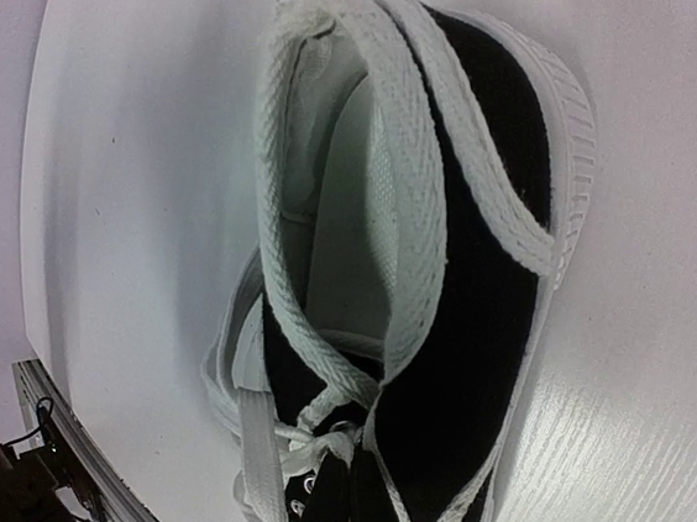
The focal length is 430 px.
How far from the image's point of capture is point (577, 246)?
11.6 centimetres

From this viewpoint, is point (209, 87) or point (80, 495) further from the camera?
point (80, 495)

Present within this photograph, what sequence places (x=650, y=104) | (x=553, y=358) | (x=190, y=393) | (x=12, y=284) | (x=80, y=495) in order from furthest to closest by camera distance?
(x=12, y=284) → (x=80, y=495) → (x=190, y=393) → (x=553, y=358) → (x=650, y=104)

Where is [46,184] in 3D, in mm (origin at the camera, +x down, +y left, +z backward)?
(-85, 341, -391)

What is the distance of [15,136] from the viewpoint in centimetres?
44.9

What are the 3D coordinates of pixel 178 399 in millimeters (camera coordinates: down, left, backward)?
(92, 112, -256)

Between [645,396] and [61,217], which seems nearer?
[645,396]

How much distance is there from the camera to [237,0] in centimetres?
18.7

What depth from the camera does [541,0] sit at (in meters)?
0.11

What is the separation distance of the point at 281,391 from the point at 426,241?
6.6cm

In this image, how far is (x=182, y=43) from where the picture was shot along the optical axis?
0.22 metres

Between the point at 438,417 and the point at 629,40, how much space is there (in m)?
0.12

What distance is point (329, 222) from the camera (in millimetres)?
136

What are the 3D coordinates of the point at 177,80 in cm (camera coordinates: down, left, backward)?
(-10.6, 10.1, -22.1)

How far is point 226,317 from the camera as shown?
20.7 centimetres

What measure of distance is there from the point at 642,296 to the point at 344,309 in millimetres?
95

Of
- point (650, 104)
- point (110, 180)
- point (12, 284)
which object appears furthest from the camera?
point (12, 284)

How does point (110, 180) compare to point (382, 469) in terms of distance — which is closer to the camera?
point (382, 469)

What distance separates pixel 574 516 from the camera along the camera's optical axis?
121 millimetres

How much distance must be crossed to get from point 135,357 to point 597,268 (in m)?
0.30

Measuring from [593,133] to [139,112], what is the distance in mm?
264

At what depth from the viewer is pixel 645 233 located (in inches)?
4.07

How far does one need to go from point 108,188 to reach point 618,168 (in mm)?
320
